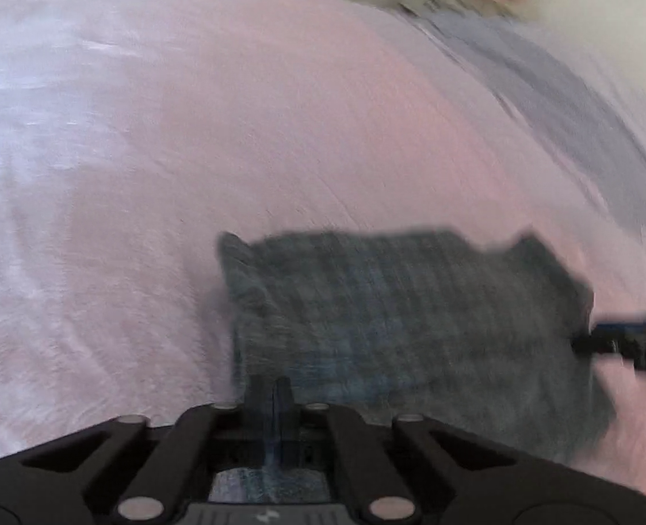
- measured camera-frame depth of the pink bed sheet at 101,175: 27 cm
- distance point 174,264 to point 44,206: 10 cm
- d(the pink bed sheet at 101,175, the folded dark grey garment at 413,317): 22 cm
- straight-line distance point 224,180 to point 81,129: 13 cm
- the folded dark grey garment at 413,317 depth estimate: 23 cm
